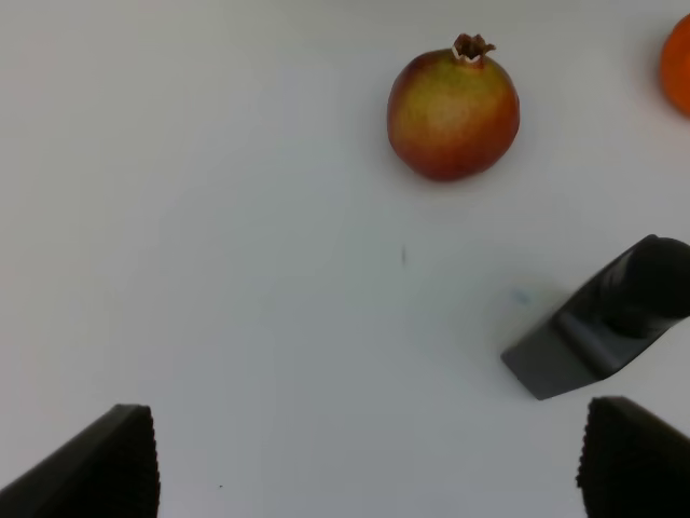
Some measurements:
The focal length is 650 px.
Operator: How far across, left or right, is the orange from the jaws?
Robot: right: 20.1 cm
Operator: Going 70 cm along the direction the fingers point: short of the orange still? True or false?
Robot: false
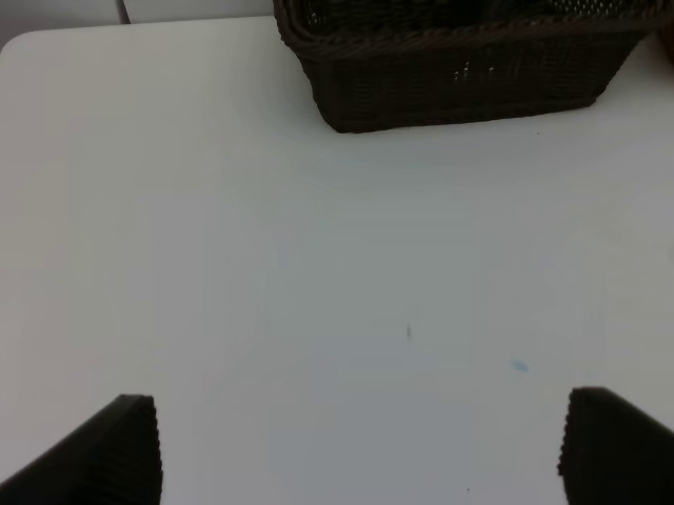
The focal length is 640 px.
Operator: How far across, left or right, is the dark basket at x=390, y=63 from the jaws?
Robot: right: 3.3 cm
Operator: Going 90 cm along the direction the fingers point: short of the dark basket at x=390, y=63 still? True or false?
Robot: false
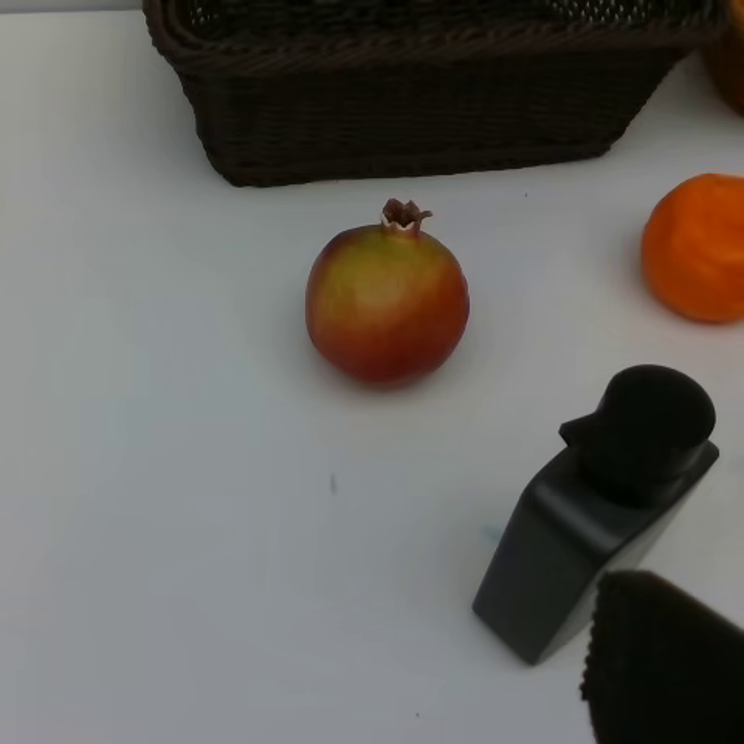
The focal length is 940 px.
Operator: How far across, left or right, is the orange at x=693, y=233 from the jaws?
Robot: right: 21.1 cm
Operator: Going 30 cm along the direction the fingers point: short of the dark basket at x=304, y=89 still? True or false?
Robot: true
